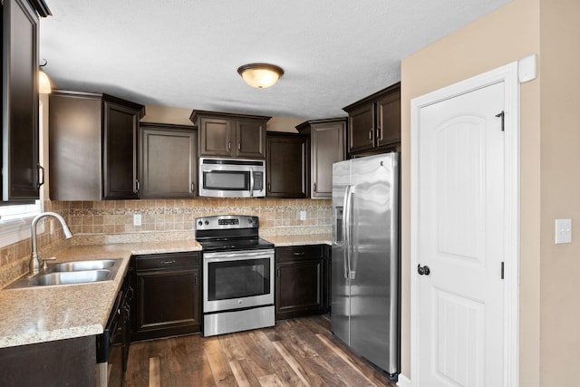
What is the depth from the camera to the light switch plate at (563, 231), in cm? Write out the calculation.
Opposite edges: (563, 218), (563, 243)
Real size across the view ≈ 12.2 cm
Size in the image = 243 - 218 = 25 px
Focal length ≈ 340 px
Depth = focal length * real size / size in the image = 340 * 12.2 / 25 = 165.9 cm
